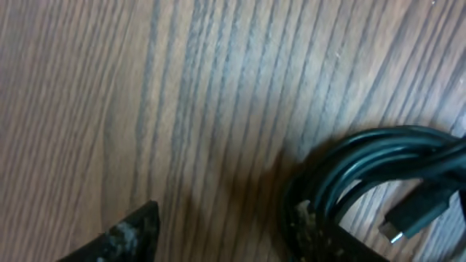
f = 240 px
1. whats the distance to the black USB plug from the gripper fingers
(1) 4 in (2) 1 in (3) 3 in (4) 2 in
(1)
